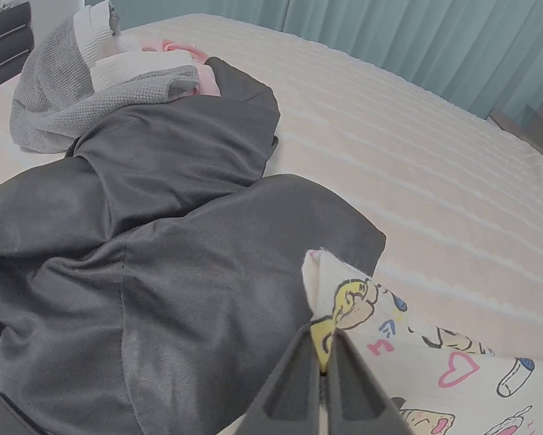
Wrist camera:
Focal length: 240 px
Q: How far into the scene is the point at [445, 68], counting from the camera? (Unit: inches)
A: approx. 34.9 in
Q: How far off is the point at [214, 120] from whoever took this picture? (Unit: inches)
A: approx. 7.8 in
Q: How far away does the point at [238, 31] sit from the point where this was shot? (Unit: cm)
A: approx. 72.1 cm
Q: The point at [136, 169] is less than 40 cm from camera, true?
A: yes
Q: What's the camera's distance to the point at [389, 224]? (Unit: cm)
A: approx. 24.8 cm
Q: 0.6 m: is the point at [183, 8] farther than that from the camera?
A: yes
